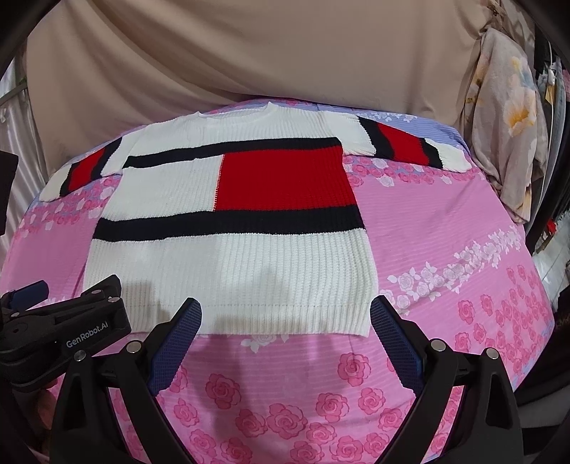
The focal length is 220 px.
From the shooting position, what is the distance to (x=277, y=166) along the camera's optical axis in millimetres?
334

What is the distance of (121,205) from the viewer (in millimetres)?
284

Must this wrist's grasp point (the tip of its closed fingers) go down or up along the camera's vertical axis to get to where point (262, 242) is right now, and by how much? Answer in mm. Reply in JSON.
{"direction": "up", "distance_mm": 34}

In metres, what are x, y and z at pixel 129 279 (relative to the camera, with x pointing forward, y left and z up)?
(0.215, 0.189, -0.047)

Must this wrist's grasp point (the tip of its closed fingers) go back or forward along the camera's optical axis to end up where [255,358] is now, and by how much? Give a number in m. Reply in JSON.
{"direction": "forward", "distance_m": 0.050}

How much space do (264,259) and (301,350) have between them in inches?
4.07

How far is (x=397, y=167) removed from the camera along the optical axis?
34.7cm

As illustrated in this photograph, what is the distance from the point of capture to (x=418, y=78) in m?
0.469

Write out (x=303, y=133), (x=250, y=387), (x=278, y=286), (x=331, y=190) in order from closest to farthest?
(x=250, y=387)
(x=278, y=286)
(x=331, y=190)
(x=303, y=133)

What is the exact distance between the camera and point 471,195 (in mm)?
321

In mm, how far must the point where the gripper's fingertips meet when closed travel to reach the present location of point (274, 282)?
97

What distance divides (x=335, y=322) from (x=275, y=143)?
12.37 inches

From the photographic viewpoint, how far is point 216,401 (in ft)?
0.509

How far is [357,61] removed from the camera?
0.472 meters

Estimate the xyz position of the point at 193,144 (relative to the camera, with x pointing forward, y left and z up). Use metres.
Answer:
(0.379, 0.182, 0.189)

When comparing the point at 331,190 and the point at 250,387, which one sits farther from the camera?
the point at 331,190

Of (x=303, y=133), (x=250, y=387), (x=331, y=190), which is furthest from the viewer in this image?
(x=303, y=133)

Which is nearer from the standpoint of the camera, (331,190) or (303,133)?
(331,190)

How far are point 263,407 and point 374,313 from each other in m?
0.139

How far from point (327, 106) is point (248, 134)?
24.1cm

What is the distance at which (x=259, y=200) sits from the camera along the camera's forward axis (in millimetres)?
290

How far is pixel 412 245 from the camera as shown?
0.251 metres

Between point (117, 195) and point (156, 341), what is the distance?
1.165 feet

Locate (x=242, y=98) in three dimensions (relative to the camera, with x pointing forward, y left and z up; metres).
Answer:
(0.537, 0.127, 0.409)

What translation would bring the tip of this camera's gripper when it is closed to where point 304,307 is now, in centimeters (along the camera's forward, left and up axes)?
(8.2, -1.6, -2.9)

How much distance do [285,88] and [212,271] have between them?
22.67 inches

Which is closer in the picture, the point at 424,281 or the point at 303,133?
the point at 424,281
